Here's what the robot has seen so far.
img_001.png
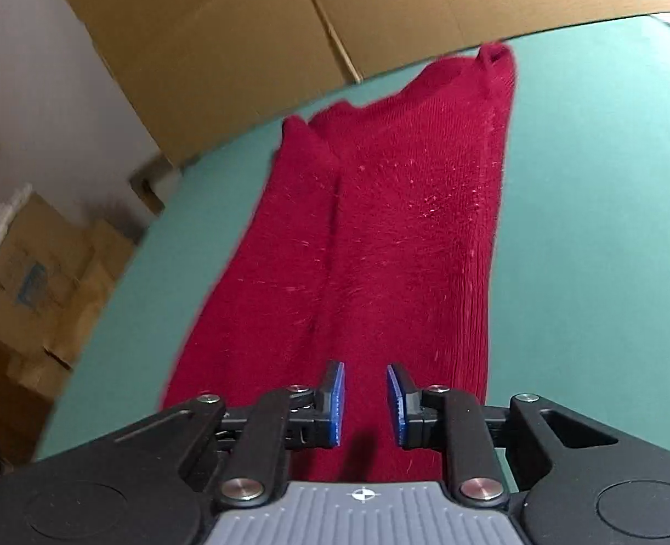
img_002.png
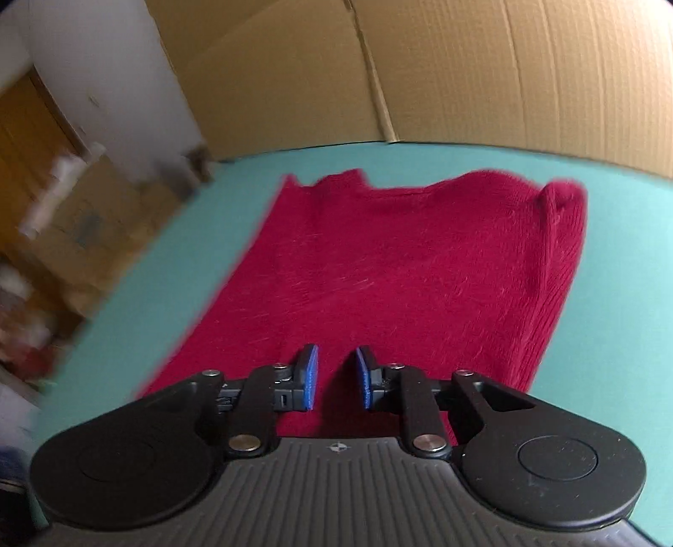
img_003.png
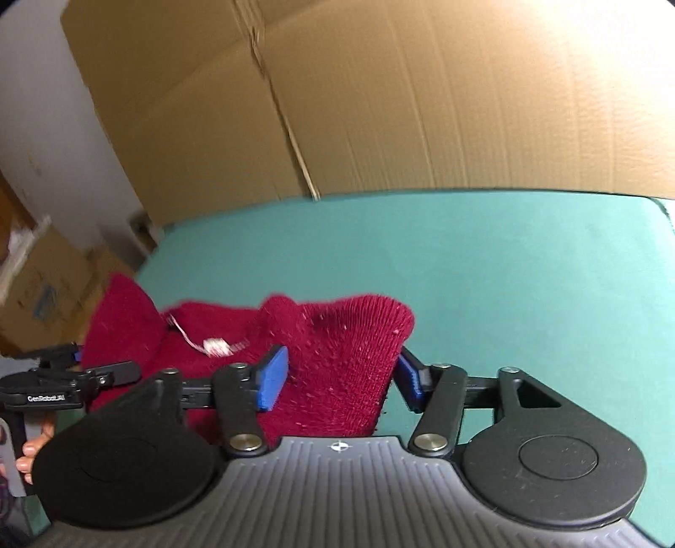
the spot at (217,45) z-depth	12.9 in
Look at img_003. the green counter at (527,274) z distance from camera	8.3 in
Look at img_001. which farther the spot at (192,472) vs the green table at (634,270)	The green table at (634,270)
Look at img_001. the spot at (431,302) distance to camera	8.6 in
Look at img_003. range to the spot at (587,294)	7.0 in
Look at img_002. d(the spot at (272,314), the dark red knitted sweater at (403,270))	3.4 in
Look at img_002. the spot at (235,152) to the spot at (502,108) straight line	18.9 in
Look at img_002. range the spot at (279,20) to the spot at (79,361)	21.0 in
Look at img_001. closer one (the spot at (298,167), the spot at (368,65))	The spot at (298,167)
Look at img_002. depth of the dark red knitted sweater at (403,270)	7.3 in
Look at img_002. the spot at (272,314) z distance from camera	7.9 in
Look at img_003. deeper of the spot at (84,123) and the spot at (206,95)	The spot at (84,123)
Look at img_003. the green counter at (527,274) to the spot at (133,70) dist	25.7 in
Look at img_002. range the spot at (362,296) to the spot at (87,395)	13.0 in
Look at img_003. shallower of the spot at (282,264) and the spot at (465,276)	The spot at (465,276)
